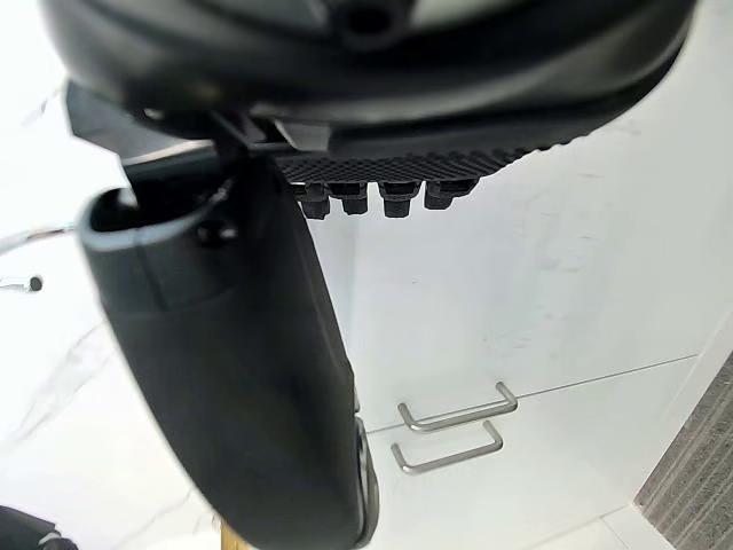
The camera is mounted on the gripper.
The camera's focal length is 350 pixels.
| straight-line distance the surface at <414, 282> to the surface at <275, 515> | 22.3 centimetres |
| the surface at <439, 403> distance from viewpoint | 36.3 centimetres |
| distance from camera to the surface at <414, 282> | 28.0 centimetres |
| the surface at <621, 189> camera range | 32.0 centimetres |
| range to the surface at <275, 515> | 6.9 centimetres |
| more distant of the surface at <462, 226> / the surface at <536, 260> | the surface at <536, 260> |
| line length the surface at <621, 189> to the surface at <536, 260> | 10.1 centimetres |
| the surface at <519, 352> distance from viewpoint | 37.7 centimetres |
